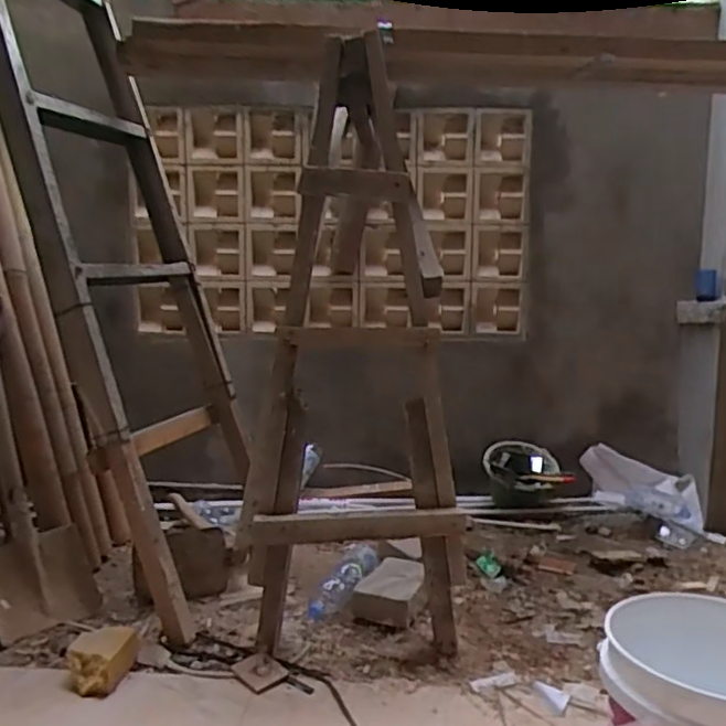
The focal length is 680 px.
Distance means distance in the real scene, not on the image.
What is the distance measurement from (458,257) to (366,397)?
60.8cm

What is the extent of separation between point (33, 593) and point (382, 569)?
0.847 metres

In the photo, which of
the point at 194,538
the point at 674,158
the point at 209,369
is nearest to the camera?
the point at 194,538

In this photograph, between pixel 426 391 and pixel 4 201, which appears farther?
pixel 4 201

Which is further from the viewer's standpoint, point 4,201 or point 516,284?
point 516,284

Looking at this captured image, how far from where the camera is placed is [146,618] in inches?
63.74

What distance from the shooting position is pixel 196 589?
1.689m

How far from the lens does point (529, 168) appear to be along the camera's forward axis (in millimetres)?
2416

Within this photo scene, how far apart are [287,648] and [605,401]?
5.021ft

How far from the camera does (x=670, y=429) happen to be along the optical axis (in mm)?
2420

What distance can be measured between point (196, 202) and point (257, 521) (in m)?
1.497

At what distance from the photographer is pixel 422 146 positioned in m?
2.476

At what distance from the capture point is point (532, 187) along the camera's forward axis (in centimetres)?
242.0

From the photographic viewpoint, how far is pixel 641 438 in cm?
245.5

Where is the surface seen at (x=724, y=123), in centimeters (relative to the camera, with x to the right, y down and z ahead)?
(120.8, -80.2, 225.8)

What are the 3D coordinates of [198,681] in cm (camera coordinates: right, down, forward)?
(-33.9, 65.4, 138.9)

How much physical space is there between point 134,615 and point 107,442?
1.557ft

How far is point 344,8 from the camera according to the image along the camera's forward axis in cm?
241.1

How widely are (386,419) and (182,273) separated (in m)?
0.868

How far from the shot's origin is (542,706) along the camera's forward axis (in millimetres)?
1296

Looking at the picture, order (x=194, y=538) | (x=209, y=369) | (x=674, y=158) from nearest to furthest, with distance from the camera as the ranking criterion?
(x=194, y=538)
(x=209, y=369)
(x=674, y=158)

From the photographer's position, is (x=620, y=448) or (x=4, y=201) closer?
(x=4, y=201)

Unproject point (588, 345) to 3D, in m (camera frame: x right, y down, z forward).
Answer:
(0.818, -0.062, 2.449)
